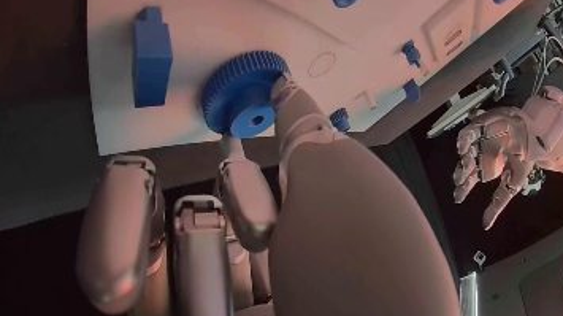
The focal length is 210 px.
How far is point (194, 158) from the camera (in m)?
0.185
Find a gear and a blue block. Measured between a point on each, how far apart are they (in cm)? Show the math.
Gear: pixel (245, 92), depth ~ 11.1 cm
Blue block: pixel (153, 56), depth ~ 5.5 cm
Gap across the image ~ 2.0 cm
Depth gap = 11.1 - 5.5 = 5.6 cm
Distance = sqrt(gap across the image**2 + depth gap**2) = sqrt(2.0**2 + 5.6**2) = 5.9 cm
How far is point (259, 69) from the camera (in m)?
0.106
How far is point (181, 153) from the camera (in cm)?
16.6
